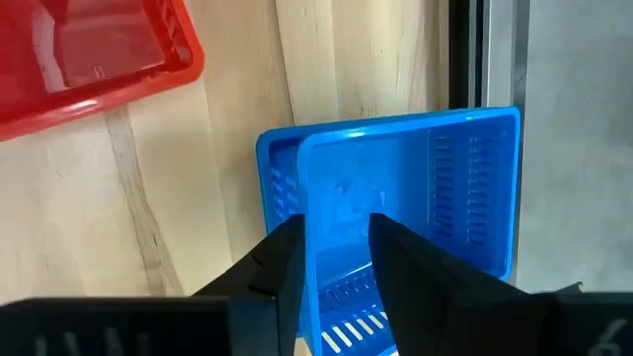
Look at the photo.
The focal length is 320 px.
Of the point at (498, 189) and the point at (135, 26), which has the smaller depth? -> the point at (135, 26)
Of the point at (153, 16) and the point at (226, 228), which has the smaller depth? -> the point at (153, 16)
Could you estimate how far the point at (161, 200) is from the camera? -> approximately 20.0 cm
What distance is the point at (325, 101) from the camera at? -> approximately 22.5 cm
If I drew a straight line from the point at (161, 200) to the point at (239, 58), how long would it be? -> approximately 10.0 cm
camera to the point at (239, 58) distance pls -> approximately 20.0 cm
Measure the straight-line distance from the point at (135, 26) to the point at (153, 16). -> approximately 1.1 cm
